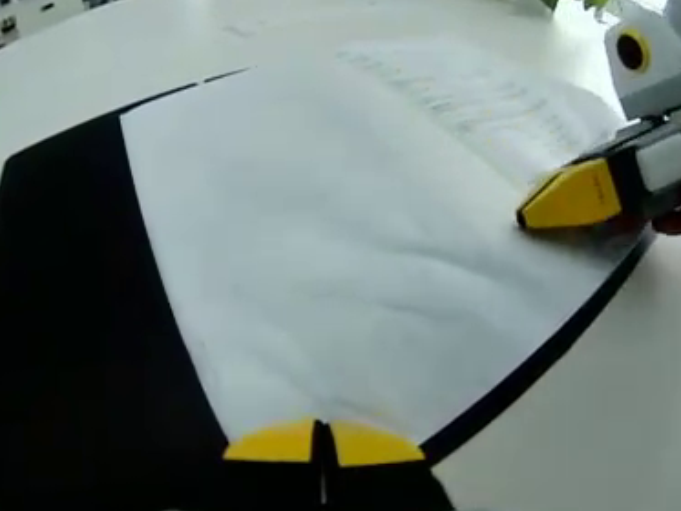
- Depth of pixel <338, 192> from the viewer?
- I'd estimate 0.195 m.
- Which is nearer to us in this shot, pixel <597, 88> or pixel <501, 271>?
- Pixel <501, 271>, by the look of it.
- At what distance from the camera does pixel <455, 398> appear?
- 0.129 m.
